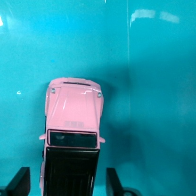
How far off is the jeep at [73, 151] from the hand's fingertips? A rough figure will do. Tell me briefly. From the end effector fingertips to the jeep at [73, 151] it is 0.03 m.
